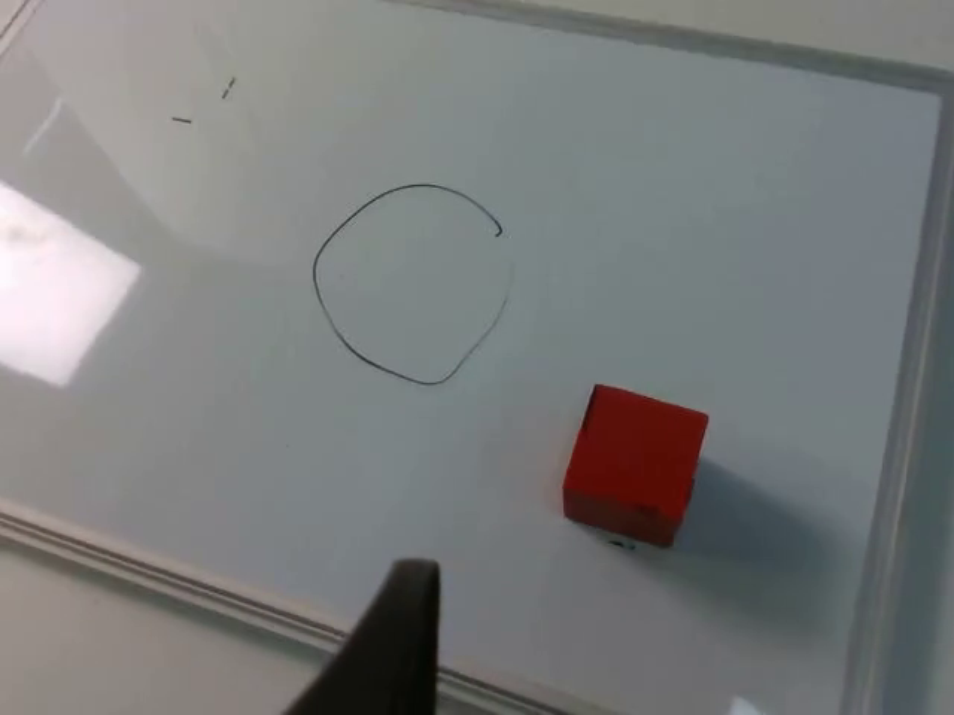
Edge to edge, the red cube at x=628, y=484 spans 2 in.
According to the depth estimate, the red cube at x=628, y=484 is 14 in from the camera.
